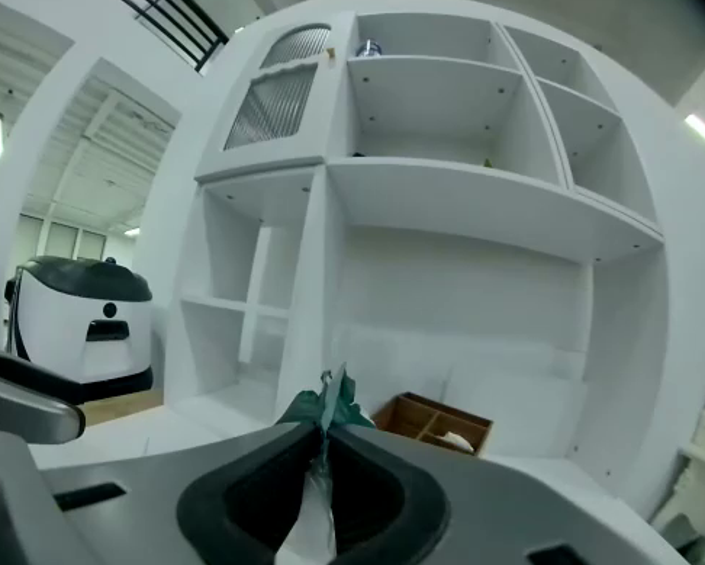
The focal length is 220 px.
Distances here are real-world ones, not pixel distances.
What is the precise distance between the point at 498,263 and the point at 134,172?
3.524 m

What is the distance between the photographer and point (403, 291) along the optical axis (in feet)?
1.855

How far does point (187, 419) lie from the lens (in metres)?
0.301

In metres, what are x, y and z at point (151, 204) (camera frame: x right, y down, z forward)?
(-1.226, -0.547, 1.027)

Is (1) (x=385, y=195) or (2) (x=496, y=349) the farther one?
(2) (x=496, y=349)

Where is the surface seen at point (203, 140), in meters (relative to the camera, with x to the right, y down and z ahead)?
(-0.791, -0.835, 0.977)

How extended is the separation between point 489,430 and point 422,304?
320 millimetres

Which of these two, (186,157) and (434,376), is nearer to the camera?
(434,376)

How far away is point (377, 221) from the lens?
539 mm

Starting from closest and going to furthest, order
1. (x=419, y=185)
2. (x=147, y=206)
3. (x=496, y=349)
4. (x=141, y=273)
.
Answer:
(x=419, y=185) → (x=496, y=349) → (x=141, y=273) → (x=147, y=206)

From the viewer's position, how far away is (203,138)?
982 mm

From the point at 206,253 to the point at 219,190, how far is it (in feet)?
0.456

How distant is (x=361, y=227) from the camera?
616 millimetres

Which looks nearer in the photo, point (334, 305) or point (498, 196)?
point (498, 196)

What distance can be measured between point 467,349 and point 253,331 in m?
0.630

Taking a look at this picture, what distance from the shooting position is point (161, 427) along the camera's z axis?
247 mm

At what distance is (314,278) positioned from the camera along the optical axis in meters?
0.343

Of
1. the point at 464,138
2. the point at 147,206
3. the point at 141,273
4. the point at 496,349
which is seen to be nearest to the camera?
the point at 496,349

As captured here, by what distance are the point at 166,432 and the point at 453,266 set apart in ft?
2.350

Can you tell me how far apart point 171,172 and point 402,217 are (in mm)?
1400

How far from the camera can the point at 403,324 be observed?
1.802 ft

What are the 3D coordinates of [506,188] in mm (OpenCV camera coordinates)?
(251, -157, 321)

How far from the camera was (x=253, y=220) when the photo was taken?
21.77 inches
